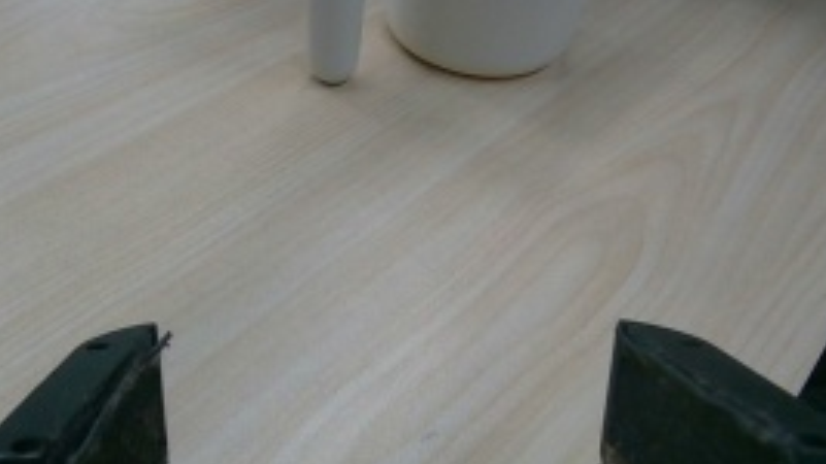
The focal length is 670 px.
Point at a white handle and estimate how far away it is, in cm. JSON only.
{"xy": [335, 13], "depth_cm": 21.2}
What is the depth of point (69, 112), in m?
0.216
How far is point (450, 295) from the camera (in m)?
0.175
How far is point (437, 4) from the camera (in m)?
0.223
